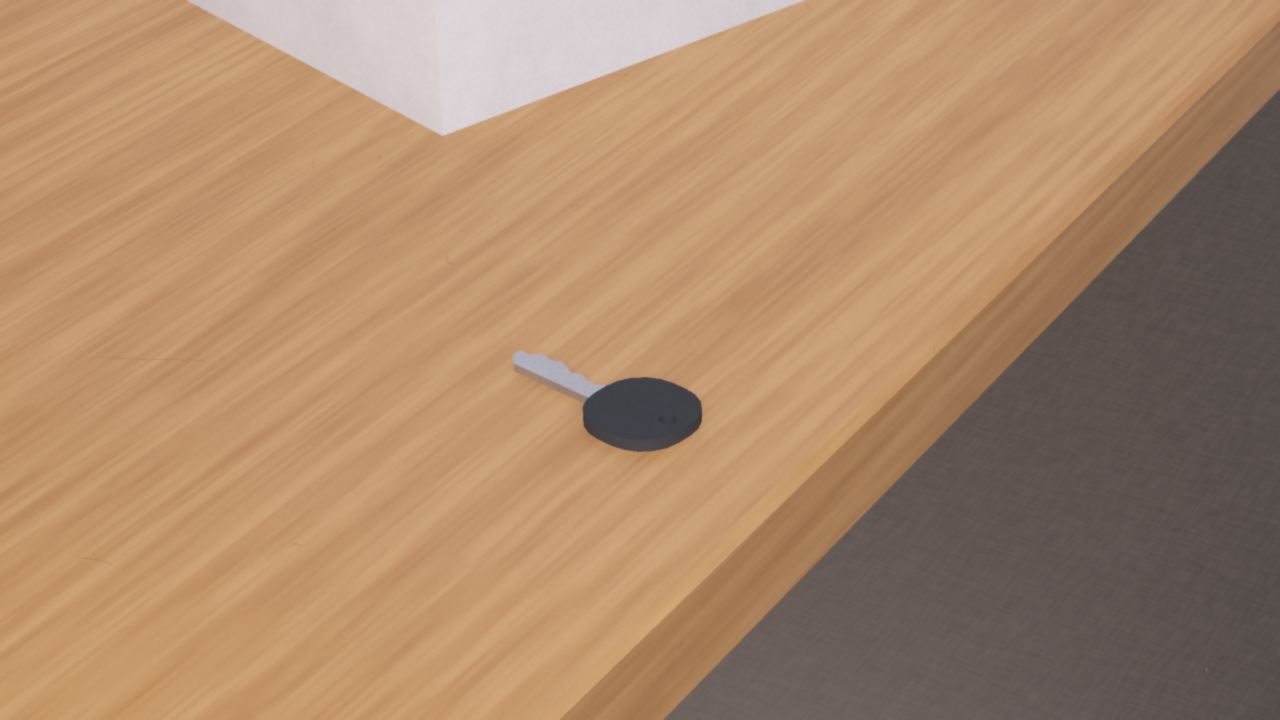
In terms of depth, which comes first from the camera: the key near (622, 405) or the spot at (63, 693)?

The spot at (63, 693).

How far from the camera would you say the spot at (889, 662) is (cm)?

169.4cm.

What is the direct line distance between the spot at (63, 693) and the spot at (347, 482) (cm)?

9.0cm.

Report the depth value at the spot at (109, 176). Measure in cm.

71.8cm.

